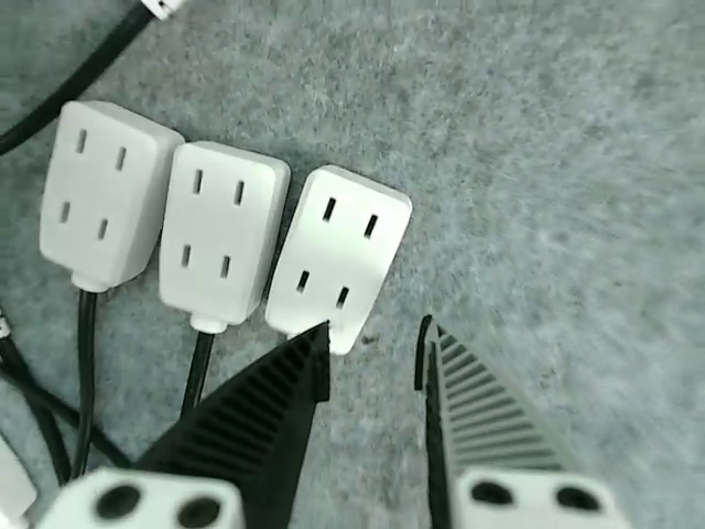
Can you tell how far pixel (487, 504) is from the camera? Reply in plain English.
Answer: The camera's distance to pixel (487, 504) comes out to 74 mm.
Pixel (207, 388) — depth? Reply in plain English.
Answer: The distance from the camera to pixel (207, 388) is 174 mm.
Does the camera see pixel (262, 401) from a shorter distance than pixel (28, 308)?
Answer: yes
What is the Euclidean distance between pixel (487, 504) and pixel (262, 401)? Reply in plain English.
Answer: The actual distance between pixel (487, 504) and pixel (262, 401) is close to 46 mm.
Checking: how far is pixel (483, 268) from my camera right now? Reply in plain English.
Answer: Measured from the camera, pixel (483, 268) is 147 mm away.
